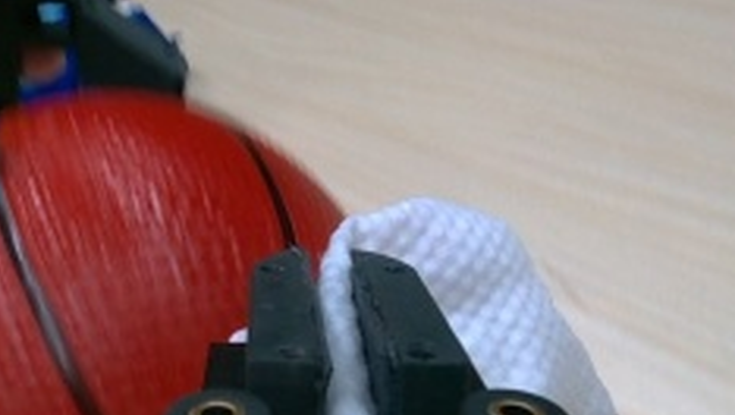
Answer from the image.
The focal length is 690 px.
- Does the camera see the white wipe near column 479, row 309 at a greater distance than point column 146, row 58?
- No.
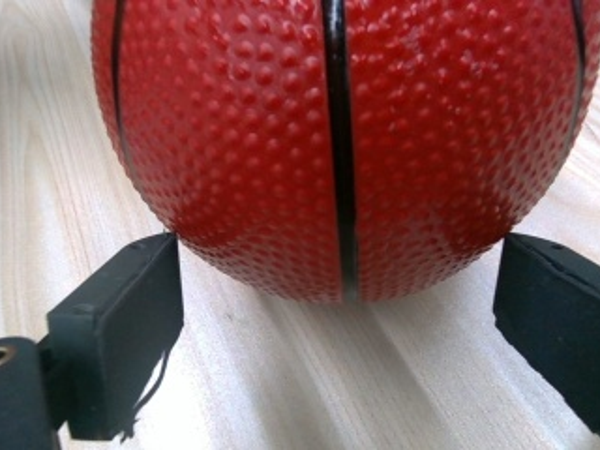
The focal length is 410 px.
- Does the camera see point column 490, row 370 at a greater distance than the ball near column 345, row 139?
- Yes.
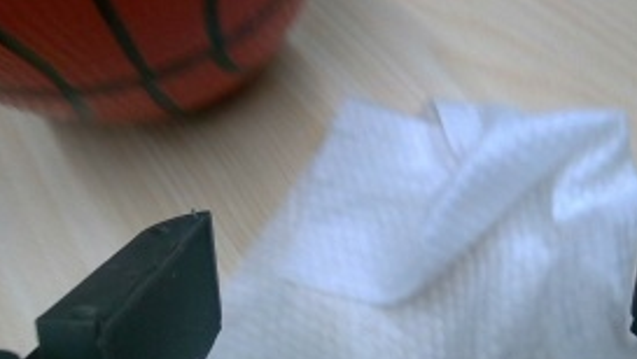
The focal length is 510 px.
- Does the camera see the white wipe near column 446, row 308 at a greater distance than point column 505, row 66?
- No.
